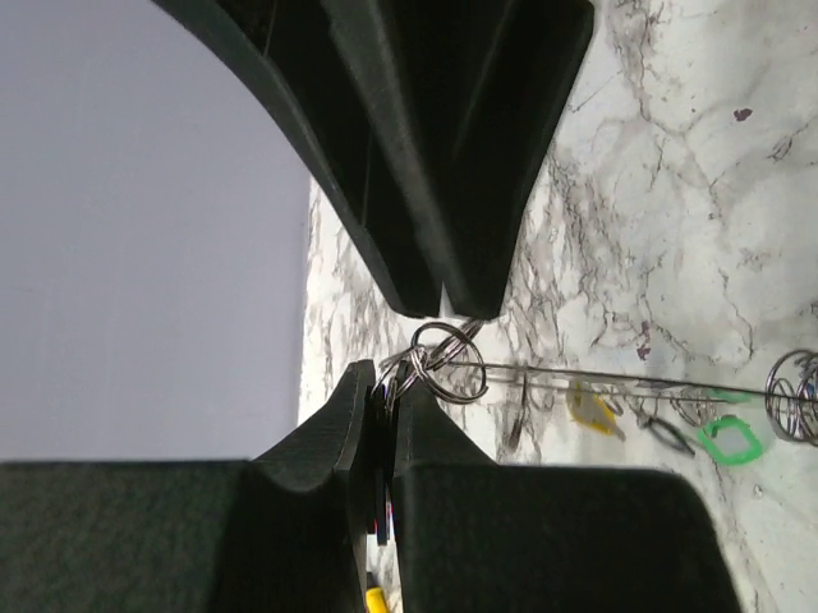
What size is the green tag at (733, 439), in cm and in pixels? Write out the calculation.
Real span ≈ 2.6 cm
Edges: (710, 455), (750, 429)
Span in pixels = √((750 − 710)² + (455 − 429)²) = 48 px
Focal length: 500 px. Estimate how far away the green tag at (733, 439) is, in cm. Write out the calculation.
Distance = focal length × real span ÷ span in pixels = 500 × 2.6 ÷ 48 = 27.1 cm
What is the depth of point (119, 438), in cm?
57.5
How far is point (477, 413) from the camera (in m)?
0.43
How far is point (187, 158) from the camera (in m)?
0.66
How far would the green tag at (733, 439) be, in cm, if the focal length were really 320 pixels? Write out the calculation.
Distance = focal length × real span ÷ span in pixels = 320 × 2.6 ÷ 48 = 17.3 cm
